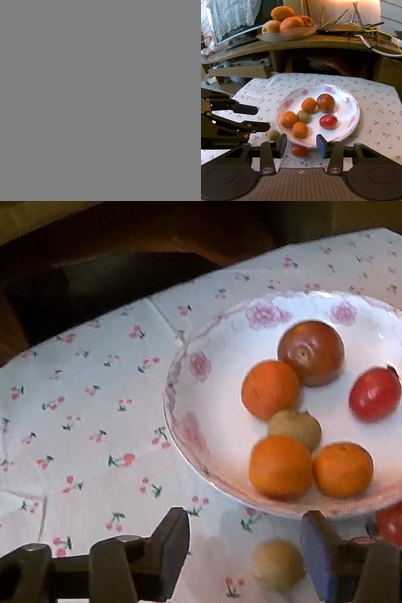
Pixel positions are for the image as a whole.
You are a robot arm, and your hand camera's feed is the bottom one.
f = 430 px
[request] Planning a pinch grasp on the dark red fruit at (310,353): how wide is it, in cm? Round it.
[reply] 4
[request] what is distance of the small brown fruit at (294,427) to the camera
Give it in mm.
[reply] 231
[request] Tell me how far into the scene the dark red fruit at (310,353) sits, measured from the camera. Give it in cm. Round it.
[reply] 26
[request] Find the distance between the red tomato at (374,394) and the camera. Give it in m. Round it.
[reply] 0.24
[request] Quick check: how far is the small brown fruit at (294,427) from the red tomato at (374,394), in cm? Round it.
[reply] 5
